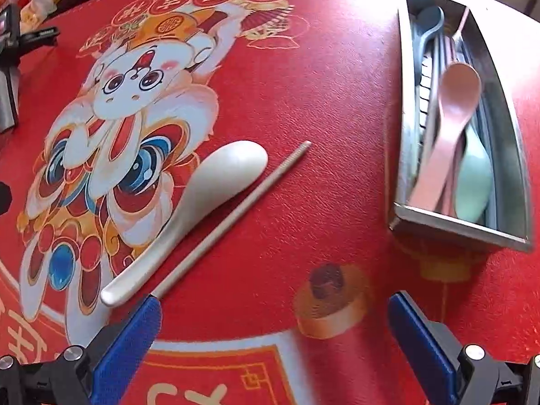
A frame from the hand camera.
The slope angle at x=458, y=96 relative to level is 13 degrees.
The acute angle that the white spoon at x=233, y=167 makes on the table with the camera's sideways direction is 44 degrees.
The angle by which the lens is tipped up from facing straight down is 23 degrees.
